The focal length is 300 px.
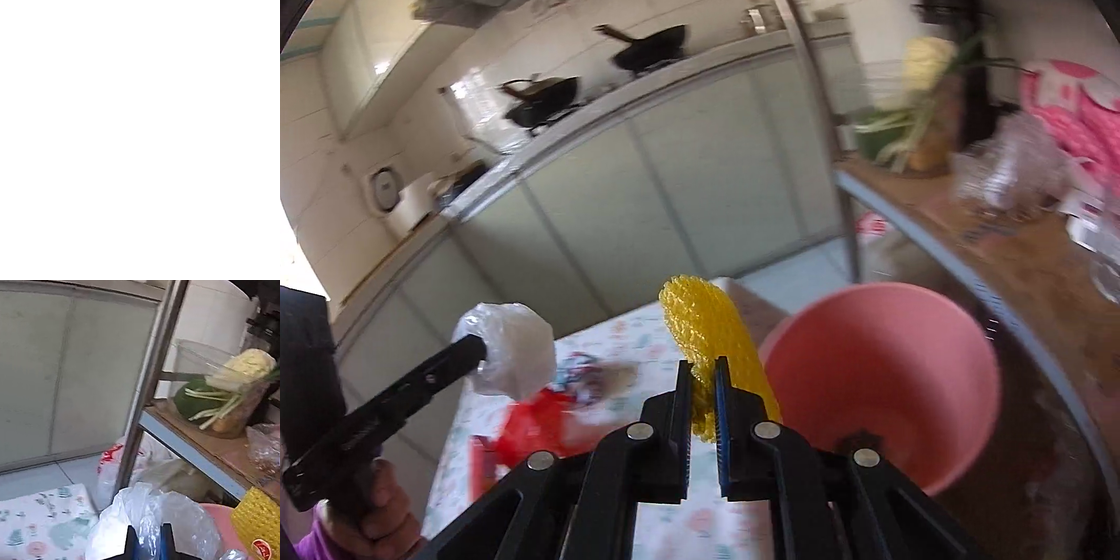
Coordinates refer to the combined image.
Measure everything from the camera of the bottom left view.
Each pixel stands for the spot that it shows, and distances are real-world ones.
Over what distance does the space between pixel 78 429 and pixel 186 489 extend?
64.2cm

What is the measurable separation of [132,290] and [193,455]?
0.728 m

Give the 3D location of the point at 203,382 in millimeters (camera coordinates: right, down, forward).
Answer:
(123, -76, 575)

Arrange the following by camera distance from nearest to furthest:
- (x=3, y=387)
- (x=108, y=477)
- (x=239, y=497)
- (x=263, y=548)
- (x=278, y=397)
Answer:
(x=263, y=548)
(x=239, y=497)
(x=278, y=397)
(x=3, y=387)
(x=108, y=477)

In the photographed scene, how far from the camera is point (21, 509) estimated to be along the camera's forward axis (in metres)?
0.335

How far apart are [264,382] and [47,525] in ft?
1.598

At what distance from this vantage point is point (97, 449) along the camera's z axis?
1.340 metres

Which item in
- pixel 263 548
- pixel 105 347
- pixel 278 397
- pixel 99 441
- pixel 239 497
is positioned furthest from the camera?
pixel 99 441

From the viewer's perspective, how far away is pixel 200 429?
1.988ft

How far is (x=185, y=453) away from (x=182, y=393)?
12.1cm

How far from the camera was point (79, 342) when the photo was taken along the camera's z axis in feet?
3.340

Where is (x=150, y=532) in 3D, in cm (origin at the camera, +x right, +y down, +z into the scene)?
(0.4, 4.9, 12.5)

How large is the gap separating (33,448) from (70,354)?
0.385 m

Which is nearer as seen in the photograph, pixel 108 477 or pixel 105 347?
pixel 108 477

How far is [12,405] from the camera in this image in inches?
37.90

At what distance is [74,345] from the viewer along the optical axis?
3.309ft

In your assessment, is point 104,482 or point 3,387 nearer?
point 3,387

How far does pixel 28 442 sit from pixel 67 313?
0.495 metres

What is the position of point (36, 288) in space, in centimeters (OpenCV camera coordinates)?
(-31.5, -41.3, 82.1)

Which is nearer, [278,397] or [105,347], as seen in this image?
[278,397]

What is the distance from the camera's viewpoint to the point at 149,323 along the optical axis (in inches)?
45.64

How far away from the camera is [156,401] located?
688 mm

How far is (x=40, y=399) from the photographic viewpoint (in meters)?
1.026
